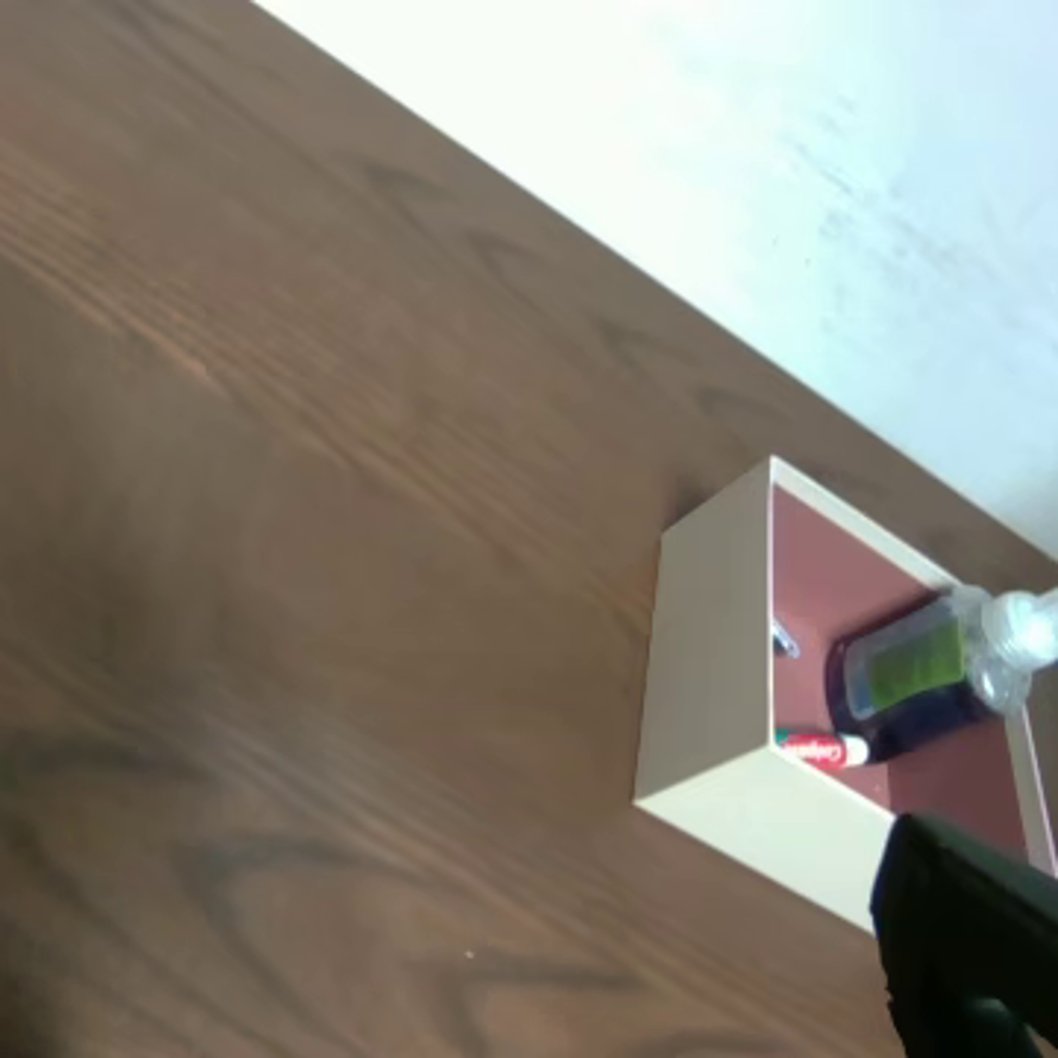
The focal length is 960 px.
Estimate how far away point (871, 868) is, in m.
0.461
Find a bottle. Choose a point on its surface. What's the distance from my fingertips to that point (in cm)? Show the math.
Where the fingertips would meet: at (391, 868), depth ≈ 9.5 cm
Bottle: at (933, 674), depth ≈ 52.6 cm
Ahead = object depth - fingertip depth = 52.6 - 9.5 = 43.1 cm
Right of the fingertips ≈ 29.6 cm
Down from the fingertips ≈ 4.6 cm
Distance = √(ahead² + right² + down²) = √(43.1² + 29.6² + 4.6²) = 52.5 cm
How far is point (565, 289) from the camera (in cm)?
68.0
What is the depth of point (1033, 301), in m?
0.687
